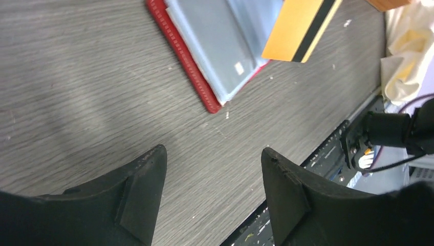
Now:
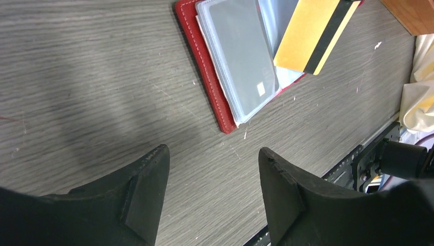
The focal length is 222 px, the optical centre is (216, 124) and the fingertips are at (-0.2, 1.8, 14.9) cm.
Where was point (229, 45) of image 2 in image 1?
[202, 32]
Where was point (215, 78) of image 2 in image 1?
[193, 63]
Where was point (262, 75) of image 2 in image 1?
[238, 56]
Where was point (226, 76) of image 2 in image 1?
[204, 60]
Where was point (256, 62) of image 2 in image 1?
[230, 45]
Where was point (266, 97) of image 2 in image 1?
[246, 75]
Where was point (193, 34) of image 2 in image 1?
[167, 24]
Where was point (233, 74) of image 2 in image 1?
[210, 57]
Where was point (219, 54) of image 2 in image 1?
[194, 41]
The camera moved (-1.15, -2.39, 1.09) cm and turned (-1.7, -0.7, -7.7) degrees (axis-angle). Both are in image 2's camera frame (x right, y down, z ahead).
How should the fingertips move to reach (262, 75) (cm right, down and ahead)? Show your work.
Match in image 1: (238, 56)
Lens distortion: small
Without the rotation = (238, 56) rotated by (1.7, 0.7, 7.7) degrees = (250, 52)
Parallax in y = 52 - 75 = -23 px
Pixels from centre = 52 - 124 = -72 px
Depth = (focal length * move down - pixels from centre * move ahead) / parallax = (222 * (-2.39) - (-72) * 1.09) / (-23) = (-530.58 - (-78.48)) / (-23) = -452.1 / (-23) = 19.7 cm
Right of the camera = (x - centre x) * depth / focal length = (262 - 216) * 19.7 / 222 = 4.1 cm
Down from the camera = (y - centre y) * depth / focal length = (75 - 124) * 19.7 / 222 = -4.3 cm
From the fingertips = (right, down, depth) - fingertips = (4.1, -4.3, 19.7) - (-0.2, 1.8, 14.9) = (4.3, -6.1, 4.8) cm
Between the fingers? no
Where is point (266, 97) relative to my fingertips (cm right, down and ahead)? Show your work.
Match in image 1: (246, 75)
Lens distortion: small
Without the rotation = (246, 75) rotated by (1.7, 0.7, 7.7) degrees = (256, 73)
Parallax in y = 73 - 97 = -24 px
Pixels from centre = 73 - 124 = -51 px
Depth = (focal length * move down - pixels from centre * move ahead) / parallax = (222 * (-2.39) - (-51) * 1.09) / (-24) = (-530.58 - (-55.59)) / (-24) = -474.99 / (-24) = 19.8 cm
Right of the camera = (x - centre x) * depth / focal length = (266 - 216) * 19.8 / 222 = 4.5 cm
Down from the camera = (y - centre y) * depth / focal length = (97 - 124) * 19.8 / 222 = -2.4 cm
From the fingertips = (right, down, depth) - fingertips = (4.5, -2.4, 19.8) - (-0.2, 1.8, 14.9) = (4.7, -4.2, 4.9) cm
Between the fingers? no
